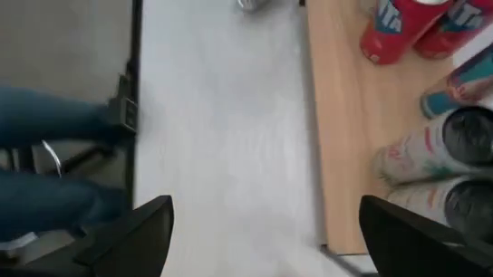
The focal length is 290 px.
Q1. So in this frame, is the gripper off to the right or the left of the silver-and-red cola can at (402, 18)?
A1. Left.

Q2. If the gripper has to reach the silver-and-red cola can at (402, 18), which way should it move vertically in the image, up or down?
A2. Up.

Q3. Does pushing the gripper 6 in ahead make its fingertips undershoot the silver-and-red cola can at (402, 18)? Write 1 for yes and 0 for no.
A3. 1

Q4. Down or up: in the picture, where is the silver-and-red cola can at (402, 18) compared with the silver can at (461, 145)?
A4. Up.

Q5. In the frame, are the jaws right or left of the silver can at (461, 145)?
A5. Left.

